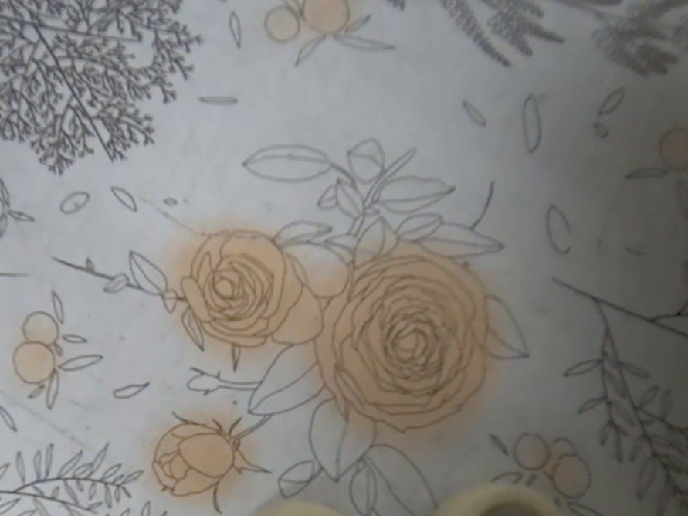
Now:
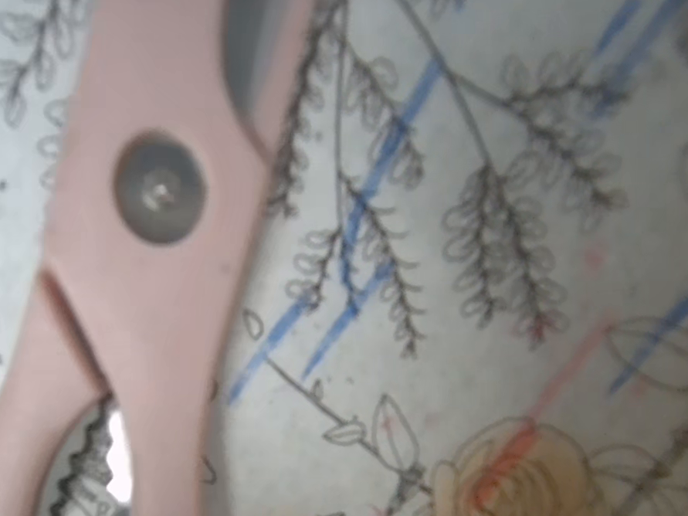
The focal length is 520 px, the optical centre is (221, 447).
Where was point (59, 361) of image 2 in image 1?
out of view
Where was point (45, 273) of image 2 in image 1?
out of view
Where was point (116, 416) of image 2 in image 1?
out of view
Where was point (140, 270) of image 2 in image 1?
out of view
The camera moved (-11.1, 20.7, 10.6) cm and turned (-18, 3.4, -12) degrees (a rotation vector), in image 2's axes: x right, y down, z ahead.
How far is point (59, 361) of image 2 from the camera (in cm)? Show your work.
In image 1: out of view, so can't triangulate
Depth by eye ≈ 7.2 cm
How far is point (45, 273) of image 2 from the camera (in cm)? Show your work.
In image 1: out of view, so can't triangulate
Depth by eye ≈ 7.0 cm
